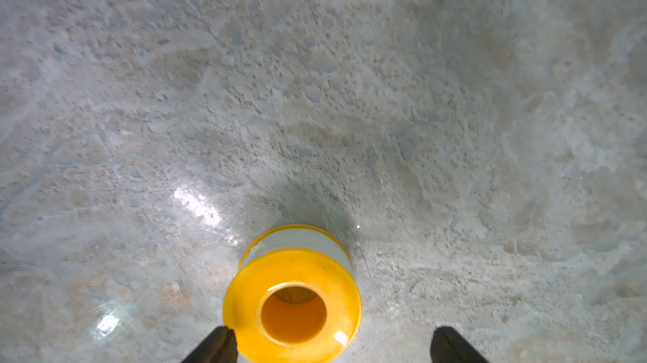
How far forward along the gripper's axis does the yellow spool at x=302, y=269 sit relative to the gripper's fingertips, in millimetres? Looks like 12 mm.
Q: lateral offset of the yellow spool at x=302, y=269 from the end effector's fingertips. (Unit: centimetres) I'd say 1.2 cm to the left.
